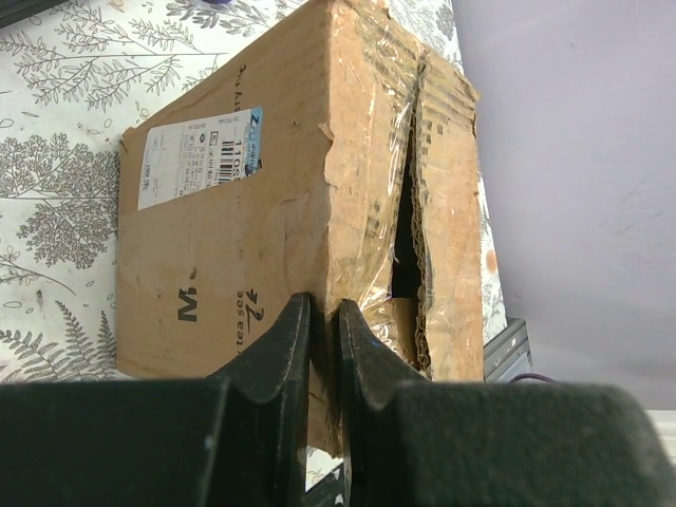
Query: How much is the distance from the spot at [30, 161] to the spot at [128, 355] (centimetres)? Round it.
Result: 14 cm
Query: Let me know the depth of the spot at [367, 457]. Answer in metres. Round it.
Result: 0.06 m
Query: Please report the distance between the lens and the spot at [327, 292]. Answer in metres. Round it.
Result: 0.13 m
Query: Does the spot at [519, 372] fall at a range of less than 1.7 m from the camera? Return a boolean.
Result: True
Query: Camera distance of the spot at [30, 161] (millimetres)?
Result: 260 mm
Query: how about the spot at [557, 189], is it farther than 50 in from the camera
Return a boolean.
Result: False
